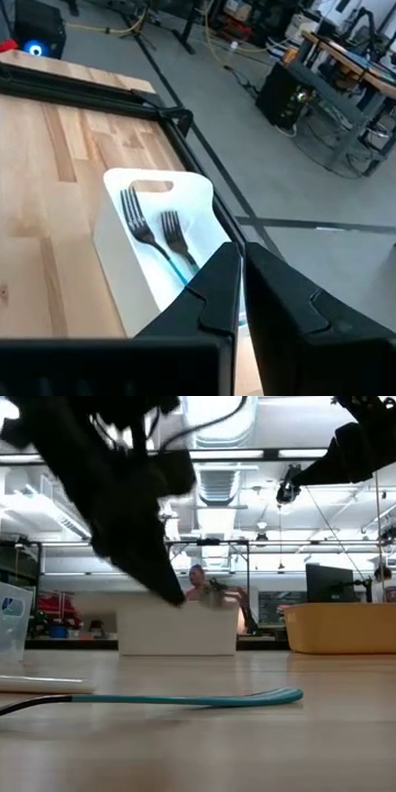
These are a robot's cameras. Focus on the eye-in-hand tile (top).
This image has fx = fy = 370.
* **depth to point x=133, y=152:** 0.600 meters
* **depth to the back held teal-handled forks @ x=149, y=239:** 0.422 meters
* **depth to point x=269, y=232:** 2.164 meters
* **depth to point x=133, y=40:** 3.855 meters
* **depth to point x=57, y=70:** 0.707 meters
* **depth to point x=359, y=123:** 3.136 meters
